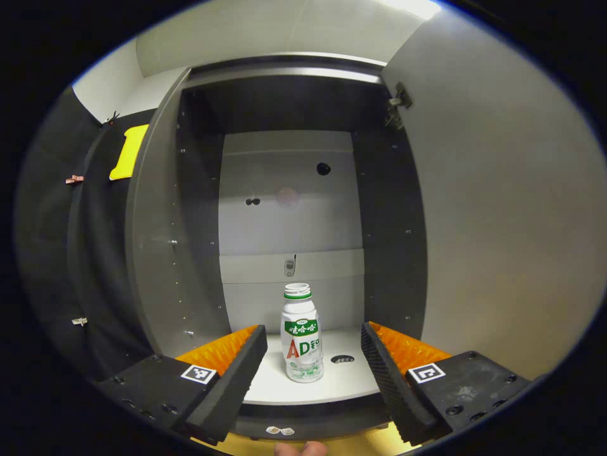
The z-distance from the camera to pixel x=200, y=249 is 0.352m.
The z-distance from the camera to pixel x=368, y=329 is 0.126m.
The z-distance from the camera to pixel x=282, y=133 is 0.508m.
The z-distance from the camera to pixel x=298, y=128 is 0.504m.
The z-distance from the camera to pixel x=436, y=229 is 0.218m.
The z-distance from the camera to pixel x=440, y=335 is 0.182m.
